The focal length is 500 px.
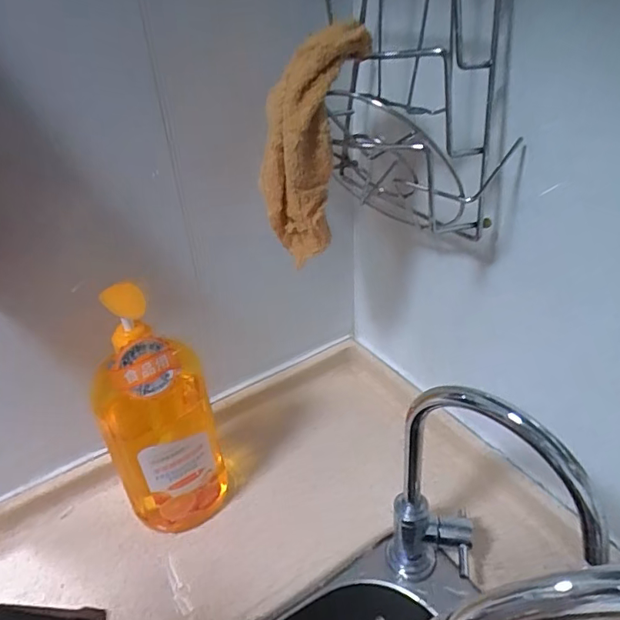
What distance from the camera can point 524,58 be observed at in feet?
1.293

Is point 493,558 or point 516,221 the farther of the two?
point 493,558

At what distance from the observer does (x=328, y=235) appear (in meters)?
0.486

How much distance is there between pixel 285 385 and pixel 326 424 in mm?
82

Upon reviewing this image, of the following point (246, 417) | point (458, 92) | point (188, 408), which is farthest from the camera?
point (246, 417)

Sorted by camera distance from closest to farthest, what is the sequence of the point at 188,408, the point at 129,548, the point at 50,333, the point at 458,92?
the point at 458,92 → the point at 188,408 → the point at 129,548 → the point at 50,333

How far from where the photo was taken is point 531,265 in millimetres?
474

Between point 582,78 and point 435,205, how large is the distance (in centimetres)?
14.3

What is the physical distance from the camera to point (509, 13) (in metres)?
0.384

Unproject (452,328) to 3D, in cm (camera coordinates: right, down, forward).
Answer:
(17.2, 2.3, 60.1)

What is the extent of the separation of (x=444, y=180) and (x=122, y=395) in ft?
1.123

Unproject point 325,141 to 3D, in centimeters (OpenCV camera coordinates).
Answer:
(1.3, -14.2, 42.0)

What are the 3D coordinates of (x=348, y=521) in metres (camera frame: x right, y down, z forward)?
(0.043, 0.239, 0.564)

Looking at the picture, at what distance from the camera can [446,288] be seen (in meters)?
0.580

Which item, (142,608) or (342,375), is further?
(342,375)

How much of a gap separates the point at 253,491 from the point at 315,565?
11.5cm

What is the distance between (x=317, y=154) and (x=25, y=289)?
386 mm

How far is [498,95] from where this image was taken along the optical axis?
41.8 centimetres

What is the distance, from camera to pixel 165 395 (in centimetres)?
46.6

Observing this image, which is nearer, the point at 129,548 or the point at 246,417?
the point at 129,548

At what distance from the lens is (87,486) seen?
0.595m

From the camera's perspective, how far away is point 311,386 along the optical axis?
2.352 feet

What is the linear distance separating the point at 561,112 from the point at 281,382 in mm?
471
